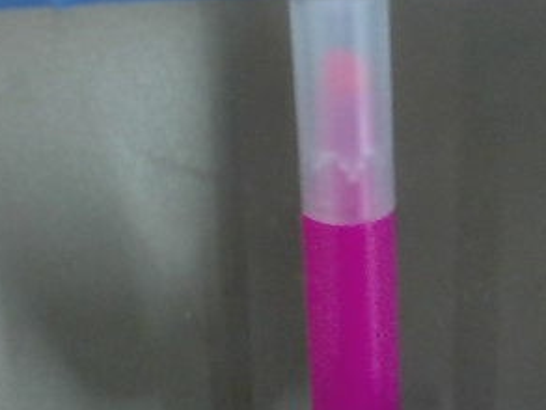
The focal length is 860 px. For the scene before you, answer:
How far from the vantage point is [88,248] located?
15.2 centimetres

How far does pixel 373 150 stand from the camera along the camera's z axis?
0.461 ft

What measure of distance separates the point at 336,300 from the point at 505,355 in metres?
0.035

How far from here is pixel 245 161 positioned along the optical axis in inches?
5.80

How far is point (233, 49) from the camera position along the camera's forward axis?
0.467 ft

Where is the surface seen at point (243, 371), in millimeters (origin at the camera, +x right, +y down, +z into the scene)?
(-5, 30, 158)

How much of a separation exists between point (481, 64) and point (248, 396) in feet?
0.237

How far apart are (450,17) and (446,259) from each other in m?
0.042

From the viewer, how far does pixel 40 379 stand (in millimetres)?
159

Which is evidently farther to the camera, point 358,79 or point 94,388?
point 94,388

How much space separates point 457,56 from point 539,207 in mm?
30

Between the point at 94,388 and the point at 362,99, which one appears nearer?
the point at 362,99

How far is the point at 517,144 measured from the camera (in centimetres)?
14.6

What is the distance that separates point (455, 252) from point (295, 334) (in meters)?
0.032

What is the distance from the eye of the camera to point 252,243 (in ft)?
0.497

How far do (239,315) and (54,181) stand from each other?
0.131ft

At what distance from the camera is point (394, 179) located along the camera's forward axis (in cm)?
14.8

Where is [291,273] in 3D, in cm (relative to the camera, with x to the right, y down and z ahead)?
(0.3, 1.2, 15.3)

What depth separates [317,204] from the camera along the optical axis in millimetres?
143

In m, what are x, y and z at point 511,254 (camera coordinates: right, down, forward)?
(0.042, 0.009, 0.152)
